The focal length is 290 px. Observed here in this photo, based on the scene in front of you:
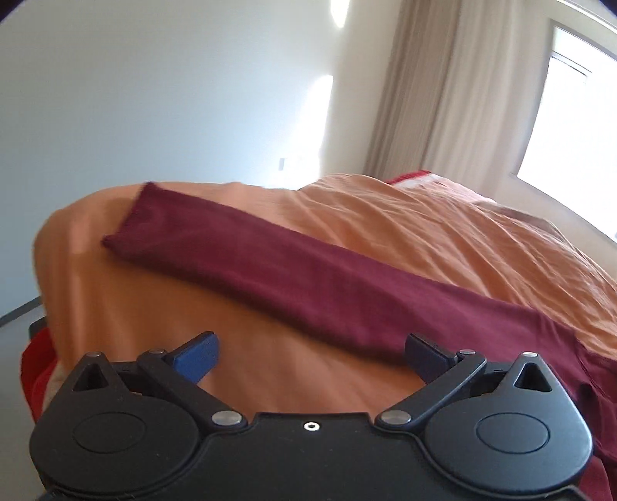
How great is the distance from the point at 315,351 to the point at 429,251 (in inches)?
9.27

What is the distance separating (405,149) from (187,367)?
2680 millimetres

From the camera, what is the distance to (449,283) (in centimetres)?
31.1

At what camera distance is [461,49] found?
5.585ft

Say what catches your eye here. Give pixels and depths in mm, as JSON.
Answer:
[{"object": "orange bedcover", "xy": [443, 231], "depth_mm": 403}, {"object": "outstretched sleeve", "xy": [269, 278], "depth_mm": 202}]

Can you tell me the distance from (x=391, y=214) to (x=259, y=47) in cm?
133.9

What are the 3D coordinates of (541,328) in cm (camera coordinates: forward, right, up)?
(30.3, 31.8, -8.6)

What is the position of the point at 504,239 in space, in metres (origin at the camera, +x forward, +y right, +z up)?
(0.456, 0.361, 0.050)

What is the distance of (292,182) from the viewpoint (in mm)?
1947

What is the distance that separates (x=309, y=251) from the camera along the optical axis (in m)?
0.245

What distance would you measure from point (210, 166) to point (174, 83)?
0.495 meters

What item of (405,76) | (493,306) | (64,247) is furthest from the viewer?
(405,76)

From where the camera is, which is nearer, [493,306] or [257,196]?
[493,306]

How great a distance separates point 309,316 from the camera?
0.191 meters

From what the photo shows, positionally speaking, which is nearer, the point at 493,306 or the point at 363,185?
the point at 493,306

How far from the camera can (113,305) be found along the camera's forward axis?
151mm

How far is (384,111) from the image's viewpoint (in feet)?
7.596

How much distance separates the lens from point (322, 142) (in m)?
1.976
